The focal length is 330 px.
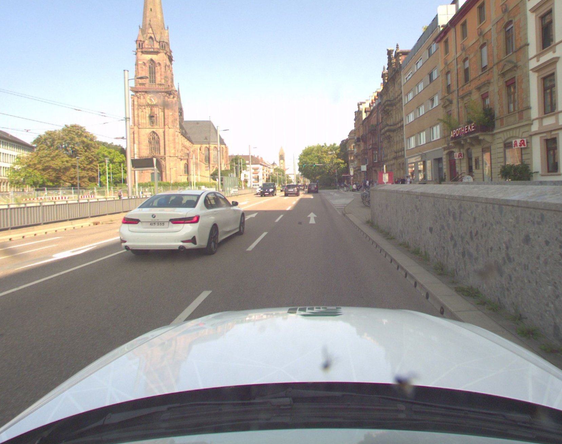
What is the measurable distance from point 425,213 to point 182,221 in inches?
178

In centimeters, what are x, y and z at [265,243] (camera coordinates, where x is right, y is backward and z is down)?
(-35, -900, 54)

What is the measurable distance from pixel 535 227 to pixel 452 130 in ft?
90.0

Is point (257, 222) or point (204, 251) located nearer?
point (204, 251)

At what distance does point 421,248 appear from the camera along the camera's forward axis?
6.21 metres

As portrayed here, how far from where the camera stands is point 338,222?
13265 mm

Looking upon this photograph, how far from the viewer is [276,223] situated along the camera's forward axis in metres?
13.4

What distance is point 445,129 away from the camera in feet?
90.2

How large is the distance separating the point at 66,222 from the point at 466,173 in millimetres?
27813

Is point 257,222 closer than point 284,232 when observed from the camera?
No

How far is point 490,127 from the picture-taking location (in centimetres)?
2168

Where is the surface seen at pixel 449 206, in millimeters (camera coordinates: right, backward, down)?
(2548, -4762, -231)

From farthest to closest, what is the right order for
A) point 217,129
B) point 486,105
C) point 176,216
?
point 217,129 > point 486,105 > point 176,216

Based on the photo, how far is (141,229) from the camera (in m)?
6.32

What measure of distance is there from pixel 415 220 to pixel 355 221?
19.7ft

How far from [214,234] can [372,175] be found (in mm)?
67451

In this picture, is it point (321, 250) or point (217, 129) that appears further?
point (217, 129)

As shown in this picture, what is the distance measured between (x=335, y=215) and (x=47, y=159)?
90.3 meters

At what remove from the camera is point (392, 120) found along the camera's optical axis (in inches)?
1937

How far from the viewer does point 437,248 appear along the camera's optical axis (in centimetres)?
534

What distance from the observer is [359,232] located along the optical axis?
10.4 meters

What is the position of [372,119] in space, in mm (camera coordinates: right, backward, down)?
(19571, -66167, -21350)

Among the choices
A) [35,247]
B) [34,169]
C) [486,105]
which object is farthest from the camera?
[34,169]
